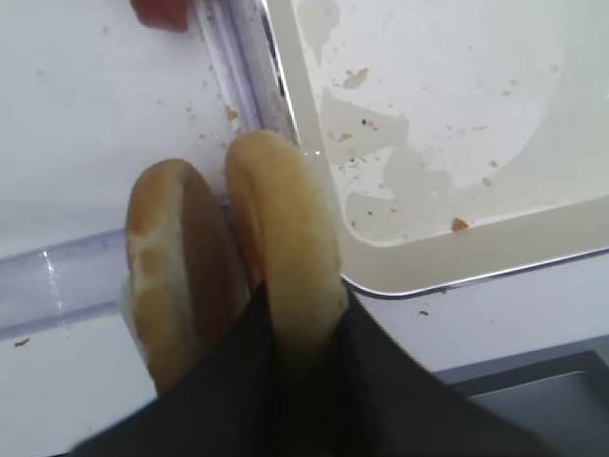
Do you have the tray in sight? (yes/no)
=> Yes.
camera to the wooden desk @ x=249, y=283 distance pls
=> This image doesn't seem to have a wooden desk in it.
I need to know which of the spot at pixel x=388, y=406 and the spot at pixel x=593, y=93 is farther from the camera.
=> The spot at pixel x=593, y=93.
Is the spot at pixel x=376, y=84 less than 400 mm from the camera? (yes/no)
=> Yes.
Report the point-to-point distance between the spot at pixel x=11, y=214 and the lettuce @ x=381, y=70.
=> I can't tell, because I don't see any lettuce.
